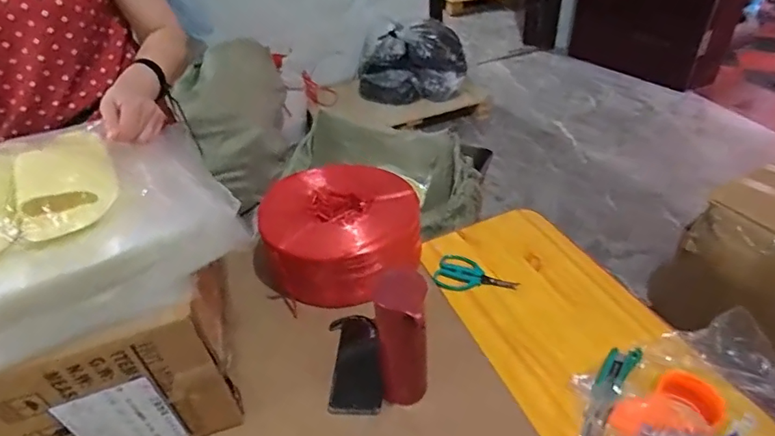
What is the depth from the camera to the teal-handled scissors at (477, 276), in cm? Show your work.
Edge pixels: (437, 268), (516, 288)
Actual span across the line of sight ≈ 15.2 cm
Span in the image = √((516 − 437)² + (288 − 268)²) = 81 px
Focal length ≈ 500 px
Depth = focal length × actual span / span in the image = 500 × 15.2 / 81 = 93.8 cm
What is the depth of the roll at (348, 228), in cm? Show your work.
Edge pixels: (256, 249), (421, 249)
Actual span across the line of sight ≈ 30.5 cm
Span in the image = 421 − 256 = 165 px
Depth = focal length × actual span / span in the image = 500 × 30.5 / 165 = 92.4 cm
